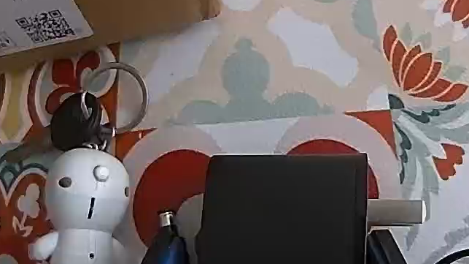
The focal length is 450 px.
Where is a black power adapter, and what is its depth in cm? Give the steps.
Location: (285, 224)
Edges: (197, 252), (364, 258)
Size in pixels = sqrt((364 - 197)**2 + (258 - 252)**2) = 167 px
Actual size ~ 4.0 cm
Depth = focal length * actual size / size in pixels = 450 * 4.0 / 167 = 10.8 cm
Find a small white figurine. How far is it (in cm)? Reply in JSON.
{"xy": [87, 187], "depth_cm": 11.9}
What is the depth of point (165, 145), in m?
0.146
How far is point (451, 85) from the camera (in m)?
0.142
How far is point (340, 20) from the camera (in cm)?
15.3
